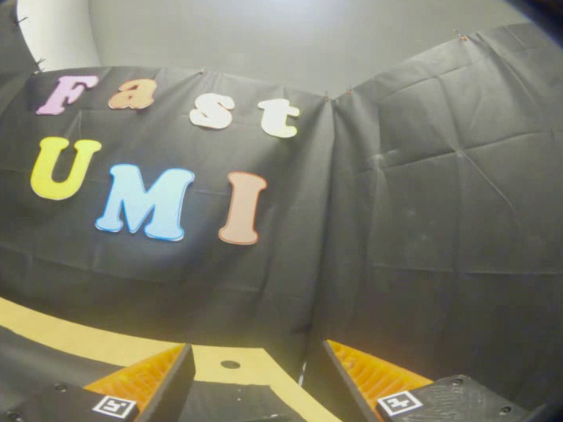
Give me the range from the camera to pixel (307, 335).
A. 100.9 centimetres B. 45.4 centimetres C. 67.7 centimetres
C. 67.7 centimetres
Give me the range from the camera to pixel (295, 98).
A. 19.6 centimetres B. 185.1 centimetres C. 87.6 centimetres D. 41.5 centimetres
C. 87.6 centimetres
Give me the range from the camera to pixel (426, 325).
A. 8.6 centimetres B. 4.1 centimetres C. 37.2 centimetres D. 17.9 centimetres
C. 37.2 centimetres
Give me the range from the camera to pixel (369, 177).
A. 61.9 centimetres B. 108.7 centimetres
A. 61.9 centimetres
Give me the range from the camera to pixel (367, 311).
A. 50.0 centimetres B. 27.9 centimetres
A. 50.0 centimetres
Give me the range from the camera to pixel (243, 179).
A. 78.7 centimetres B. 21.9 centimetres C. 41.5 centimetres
A. 78.7 centimetres
